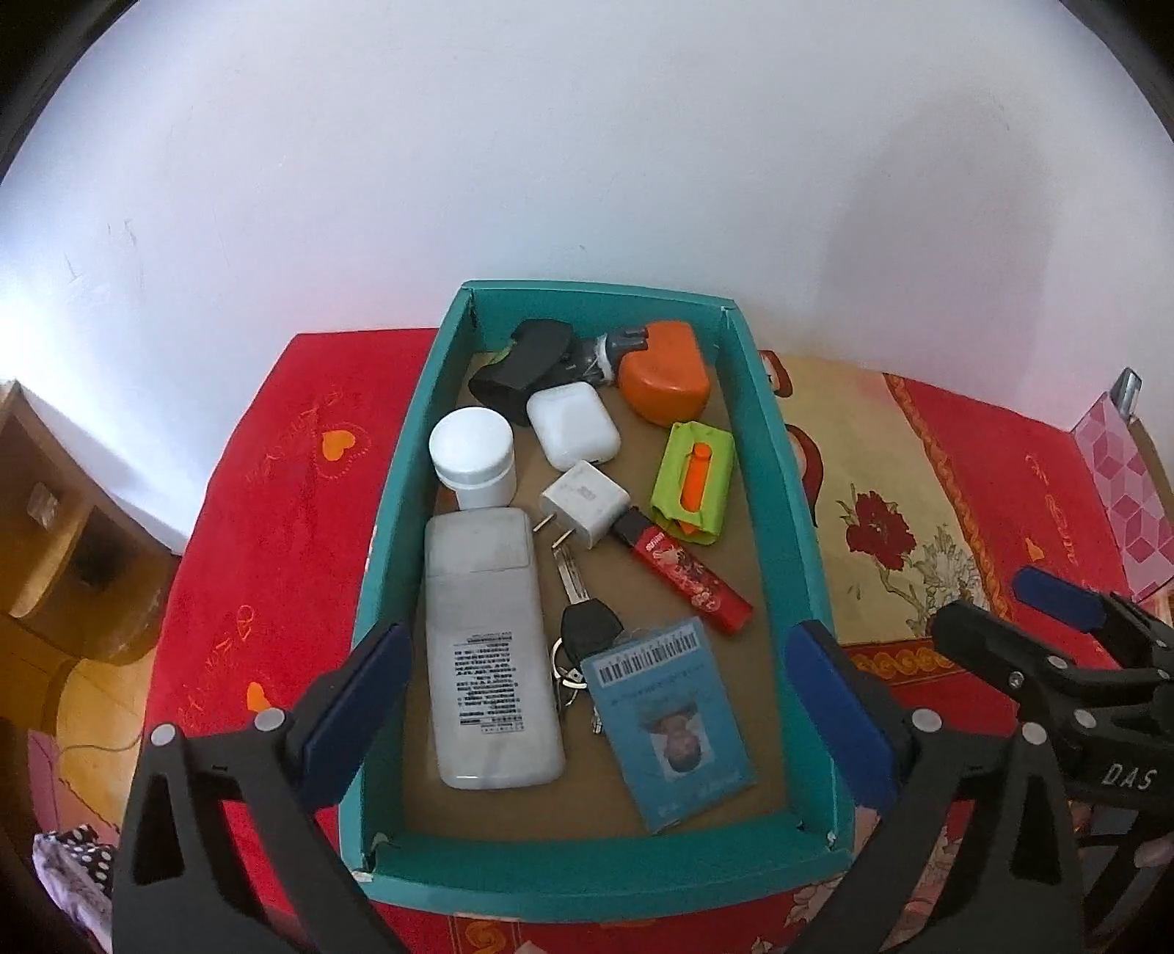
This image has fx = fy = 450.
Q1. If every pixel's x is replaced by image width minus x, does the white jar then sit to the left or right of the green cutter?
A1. right

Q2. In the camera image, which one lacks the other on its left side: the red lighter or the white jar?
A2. the white jar

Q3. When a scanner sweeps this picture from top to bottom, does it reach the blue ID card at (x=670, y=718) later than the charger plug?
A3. yes

